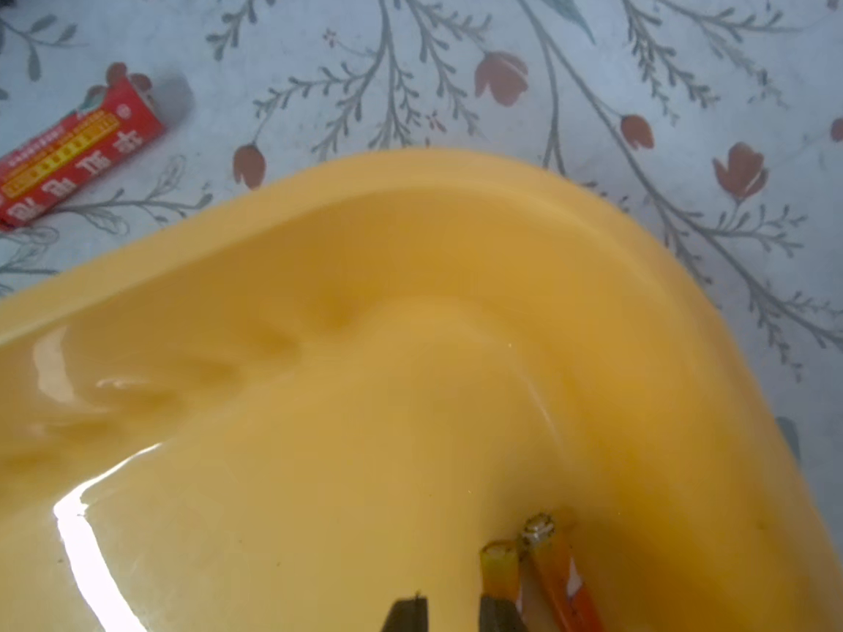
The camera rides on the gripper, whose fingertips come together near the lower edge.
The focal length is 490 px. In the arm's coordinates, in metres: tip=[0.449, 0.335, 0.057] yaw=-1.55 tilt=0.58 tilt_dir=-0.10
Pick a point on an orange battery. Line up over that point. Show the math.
Orange battery: at (548, 540)
Where the gripper would land: (444, 571)
Gap right in the picture ≈ 0.025 m
Gap up in the picture ≈ 0.009 m
Picture right, in the arm's axes = (cos(yaw), sin(yaw)) = (cos(-1.55), sin(-1.55)) = (0.021, -1.000)
Picture up, in the arm's axes = (-sin(yaw), cos(yaw)) = (1.000, 0.021)
Move = gap right × picture right + gap up × picture up = 0.025 × (0.021, -1.000) + 0.009 × (1.000, 0.021) = (0.010, -0.025) m
Target = tip + move = (0.449, 0.335) + (0.010, -0.025) = (0.459, 0.310) m
Distance to move = √(0.010² + (-0.025)²) = 0.027 m
Lined up before the move (within 0.02 m)? 0.027 ≥ 0.02, so no
